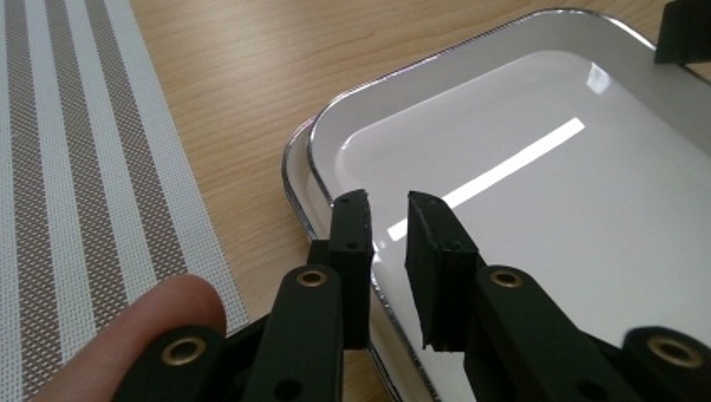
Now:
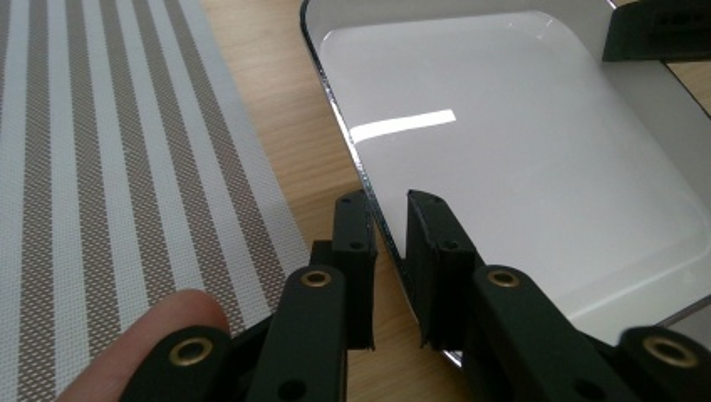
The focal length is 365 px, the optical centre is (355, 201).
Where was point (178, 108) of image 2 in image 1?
[81, 83]
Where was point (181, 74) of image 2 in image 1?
[88, 47]
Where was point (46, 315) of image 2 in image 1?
out of view
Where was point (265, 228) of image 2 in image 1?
[167, 209]
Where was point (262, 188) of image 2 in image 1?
[168, 164]
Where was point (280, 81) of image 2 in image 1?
[201, 45]
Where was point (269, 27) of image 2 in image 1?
out of view
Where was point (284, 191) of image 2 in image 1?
[193, 166]
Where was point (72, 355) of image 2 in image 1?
out of view
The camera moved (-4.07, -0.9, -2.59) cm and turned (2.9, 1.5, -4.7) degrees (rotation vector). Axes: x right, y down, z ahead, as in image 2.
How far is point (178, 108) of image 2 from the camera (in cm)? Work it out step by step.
Same point in image 1: (81, 83)
Lens distortion: small
Corrected for the turn = (81, 83) rotated by (-2.9, -1.5, 4.7) degrees = (80, 79)
Shift in x = 80 - 178 = -98 px
Pixels from centre = 80 - 355 = -275 px
Depth = (focal length * move right - pixels from centre * move ahead) / shift = (365 * (-4.07) - (-275) * (-2.59)) / (-98) = (-1485.55 - 712.25) / (-98) = -2197.8 / (-98) = 22.4 cm
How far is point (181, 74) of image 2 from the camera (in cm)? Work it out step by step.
Same point in image 1: (88, 47)
Lens distortion: small
Corrected for the turn = (88, 47) rotated by (-2.9, -1.5, 4.7) degrees = (92, 44)
Shift in x = 92 - 181 = -89 px
Pixels from centre = 92 - 355 = -263 px
Depth = (focal length * move right - pixels from centre * move ahead) / shift = (365 * (-4.07) - (-263) * (-2.59)) / (-89) = (-1485.55 - 681.17) / (-89) = -2166.72 / (-89) = 24.3 cm
